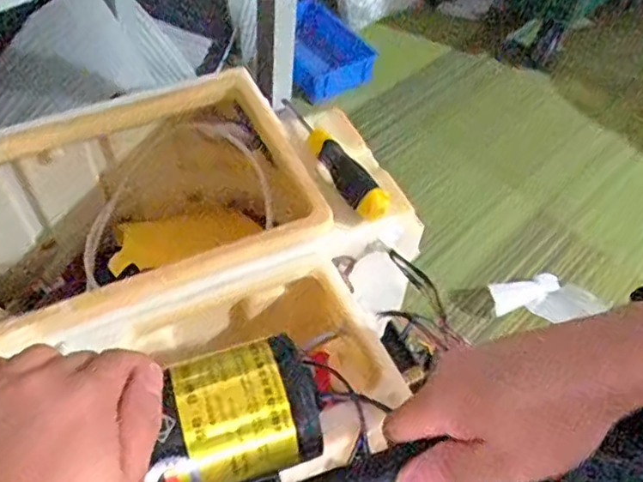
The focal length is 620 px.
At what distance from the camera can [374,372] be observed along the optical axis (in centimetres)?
42.9

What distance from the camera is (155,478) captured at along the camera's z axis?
1.009 ft

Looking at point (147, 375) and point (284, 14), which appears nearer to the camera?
point (147, 375)

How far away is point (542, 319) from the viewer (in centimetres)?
118.9

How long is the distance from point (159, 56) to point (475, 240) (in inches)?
32.10

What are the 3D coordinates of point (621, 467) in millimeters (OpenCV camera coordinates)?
(224, 170, 463)

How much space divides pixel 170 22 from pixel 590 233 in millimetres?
1026

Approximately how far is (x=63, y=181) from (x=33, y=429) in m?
0.420

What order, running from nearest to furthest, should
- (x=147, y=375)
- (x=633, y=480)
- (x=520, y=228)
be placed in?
(x=147, y=375)
(x=633, y=480)
(x=520, y=228)

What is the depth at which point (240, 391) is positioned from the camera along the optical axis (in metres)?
0.323

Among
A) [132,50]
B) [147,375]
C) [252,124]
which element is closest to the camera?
[147,375]

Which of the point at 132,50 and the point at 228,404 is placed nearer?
the point at 228,404

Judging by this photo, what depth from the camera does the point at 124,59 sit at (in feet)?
3.835

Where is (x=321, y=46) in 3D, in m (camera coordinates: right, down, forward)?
(0.000, -0.468, 1.484)

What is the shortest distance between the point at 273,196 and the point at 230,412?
265 millimetres

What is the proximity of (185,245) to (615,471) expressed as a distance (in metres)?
0.505

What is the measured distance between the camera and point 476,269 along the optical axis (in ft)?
4.883

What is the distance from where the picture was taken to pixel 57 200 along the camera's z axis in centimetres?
65.4

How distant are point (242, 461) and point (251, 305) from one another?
0.178 meters

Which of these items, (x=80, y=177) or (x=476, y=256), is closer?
(x=80, y=177)

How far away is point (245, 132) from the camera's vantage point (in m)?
0.601

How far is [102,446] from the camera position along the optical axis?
0.279 m

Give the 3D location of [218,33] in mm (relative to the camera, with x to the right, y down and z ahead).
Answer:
(-242, -487, 1448)
